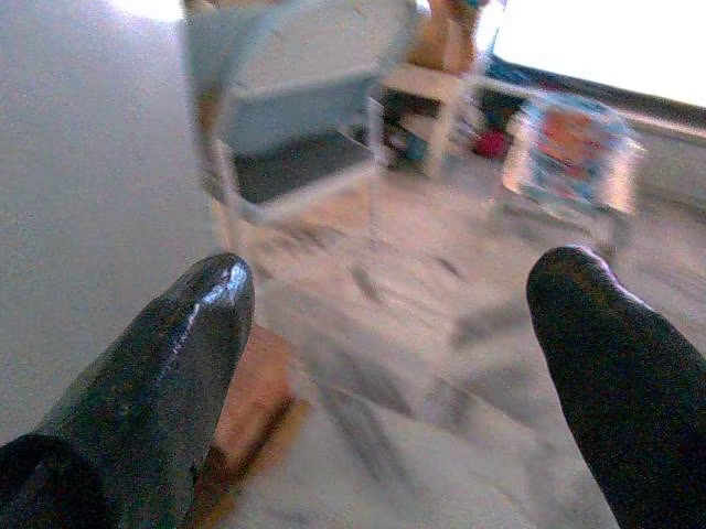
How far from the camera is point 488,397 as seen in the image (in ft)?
3.29

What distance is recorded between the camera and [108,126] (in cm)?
42.9

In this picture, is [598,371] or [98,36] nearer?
[598,371]

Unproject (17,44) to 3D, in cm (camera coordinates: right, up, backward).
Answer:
(-25.2, 16.4, -33.2)

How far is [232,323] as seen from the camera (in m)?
0.09

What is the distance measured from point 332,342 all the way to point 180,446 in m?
1.02

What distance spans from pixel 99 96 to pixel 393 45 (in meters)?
0.64

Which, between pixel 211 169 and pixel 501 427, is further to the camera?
pixel 501 427

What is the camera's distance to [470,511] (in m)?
0.82

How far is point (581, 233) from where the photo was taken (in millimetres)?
1581

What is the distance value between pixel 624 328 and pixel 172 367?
0.234 feet

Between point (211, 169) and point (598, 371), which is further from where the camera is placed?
point (211, 169)

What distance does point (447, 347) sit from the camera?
1103mm

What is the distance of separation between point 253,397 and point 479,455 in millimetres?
471

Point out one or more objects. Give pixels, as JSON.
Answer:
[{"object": "white chair", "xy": [299, 99]}]

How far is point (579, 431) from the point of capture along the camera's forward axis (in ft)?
0.27

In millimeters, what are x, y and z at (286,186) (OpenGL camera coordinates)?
(-131, 147, -865)

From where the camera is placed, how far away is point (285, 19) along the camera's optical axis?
2.047 ft
